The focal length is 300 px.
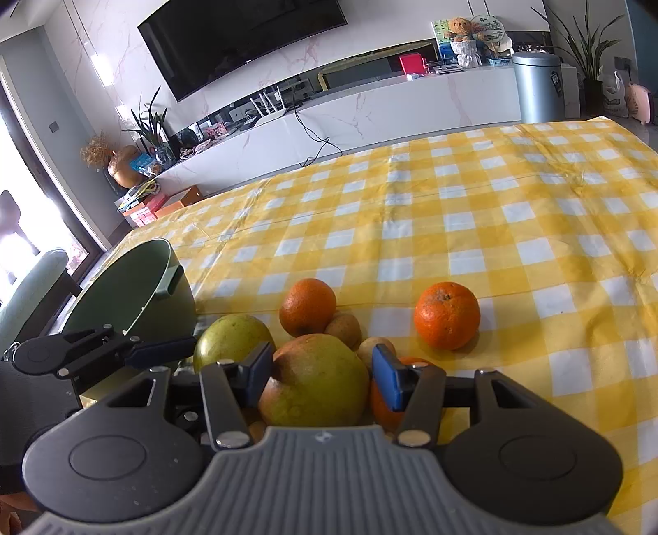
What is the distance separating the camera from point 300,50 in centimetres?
144.3

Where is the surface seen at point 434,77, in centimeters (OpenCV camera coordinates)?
(55.0, -99.6, 123.9)

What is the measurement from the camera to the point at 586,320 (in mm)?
150

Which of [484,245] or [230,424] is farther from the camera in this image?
[484,245]

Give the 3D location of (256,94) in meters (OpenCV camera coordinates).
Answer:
(-0.425, -1.158, 1.677)

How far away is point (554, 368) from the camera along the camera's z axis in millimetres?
144

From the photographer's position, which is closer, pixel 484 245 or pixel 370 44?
pixel 484 245

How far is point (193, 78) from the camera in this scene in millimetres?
1548

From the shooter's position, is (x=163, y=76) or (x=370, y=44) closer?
(x=370, y=44)

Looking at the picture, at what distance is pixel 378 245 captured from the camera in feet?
0.966

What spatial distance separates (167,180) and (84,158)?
35.46 inches

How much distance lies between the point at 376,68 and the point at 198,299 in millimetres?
1759

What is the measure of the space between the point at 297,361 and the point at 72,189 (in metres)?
2.931

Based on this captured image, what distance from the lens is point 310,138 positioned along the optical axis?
1.604 meters

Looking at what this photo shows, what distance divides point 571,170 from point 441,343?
0.952 feet

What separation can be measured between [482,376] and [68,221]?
10.111 ft

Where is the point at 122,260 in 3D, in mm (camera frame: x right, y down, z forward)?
(-256, -22, 333)

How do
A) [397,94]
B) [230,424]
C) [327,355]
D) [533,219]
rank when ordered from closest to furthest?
[230,424], [327,355], [533,219], [397,94]

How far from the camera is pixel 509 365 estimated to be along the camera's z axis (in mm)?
162

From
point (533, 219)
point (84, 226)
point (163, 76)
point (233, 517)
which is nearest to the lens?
point (233, 517)

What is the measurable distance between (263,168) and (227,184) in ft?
1.014

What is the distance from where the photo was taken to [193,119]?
1867 mm

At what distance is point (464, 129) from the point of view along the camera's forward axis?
4.522ft
